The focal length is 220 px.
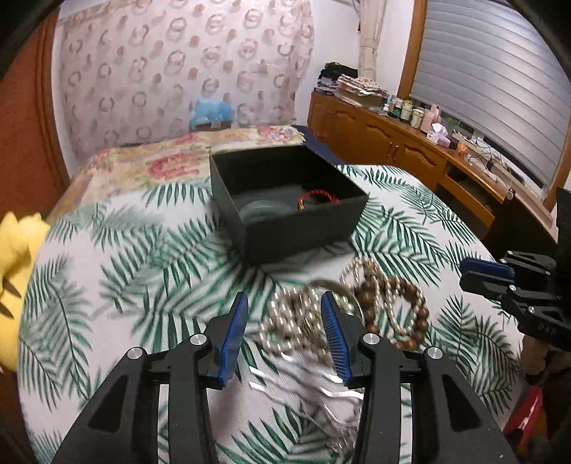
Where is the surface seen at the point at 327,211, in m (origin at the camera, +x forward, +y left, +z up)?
(0.185, -0.036, 0.027)

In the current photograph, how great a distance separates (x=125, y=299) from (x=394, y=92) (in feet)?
7.139

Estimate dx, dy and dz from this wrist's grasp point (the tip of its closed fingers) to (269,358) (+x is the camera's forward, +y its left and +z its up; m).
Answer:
(0.013, 0.011, -0.049)

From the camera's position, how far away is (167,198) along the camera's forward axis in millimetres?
253

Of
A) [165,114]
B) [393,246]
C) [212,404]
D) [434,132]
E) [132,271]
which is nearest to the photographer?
[212,404]

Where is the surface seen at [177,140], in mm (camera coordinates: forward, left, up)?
(1084, 639, 603)

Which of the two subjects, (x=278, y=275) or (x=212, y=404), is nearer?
(x=212, y=404)

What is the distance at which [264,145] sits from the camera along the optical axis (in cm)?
113.5

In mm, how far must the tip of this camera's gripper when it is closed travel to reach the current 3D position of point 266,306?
48

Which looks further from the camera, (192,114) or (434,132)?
(192,114)

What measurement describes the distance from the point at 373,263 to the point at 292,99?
6.993ft

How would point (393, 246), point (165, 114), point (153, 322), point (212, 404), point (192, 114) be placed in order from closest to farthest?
1. point (212, 404)
2. point (153, 322)
3. point (393, 246)
4. point (165, 114)
5. point (192, 114)

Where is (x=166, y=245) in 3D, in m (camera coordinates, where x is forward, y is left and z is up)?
(0.202, 0.122, -0.003)

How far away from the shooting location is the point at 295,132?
4.280 ft

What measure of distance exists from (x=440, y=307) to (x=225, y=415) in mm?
228

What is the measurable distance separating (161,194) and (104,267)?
0.129m

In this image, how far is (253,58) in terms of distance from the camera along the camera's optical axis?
55.17 inches

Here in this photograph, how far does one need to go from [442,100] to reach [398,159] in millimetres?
755

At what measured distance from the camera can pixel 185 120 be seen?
1.579 metres

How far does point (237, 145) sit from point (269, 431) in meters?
1.206

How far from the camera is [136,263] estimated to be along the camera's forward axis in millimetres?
179

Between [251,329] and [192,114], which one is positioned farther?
[192,114]

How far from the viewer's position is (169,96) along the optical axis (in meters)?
1.361

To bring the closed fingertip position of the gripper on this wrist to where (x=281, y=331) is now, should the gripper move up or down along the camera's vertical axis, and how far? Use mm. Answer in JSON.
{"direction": "down", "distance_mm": 32}

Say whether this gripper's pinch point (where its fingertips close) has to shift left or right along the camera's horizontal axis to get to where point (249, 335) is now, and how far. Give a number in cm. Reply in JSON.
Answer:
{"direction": "left", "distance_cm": 2.7}

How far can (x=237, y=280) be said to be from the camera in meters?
0.187

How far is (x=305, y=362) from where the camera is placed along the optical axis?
0.474 ft
